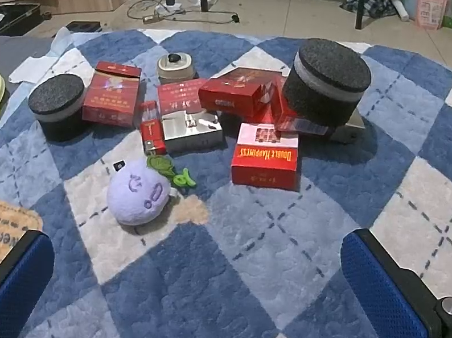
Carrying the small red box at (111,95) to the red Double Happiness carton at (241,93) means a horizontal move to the right in the frame.
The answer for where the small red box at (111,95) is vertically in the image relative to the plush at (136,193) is up.
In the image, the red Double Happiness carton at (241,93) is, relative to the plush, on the right.
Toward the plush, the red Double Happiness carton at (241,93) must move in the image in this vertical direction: down.
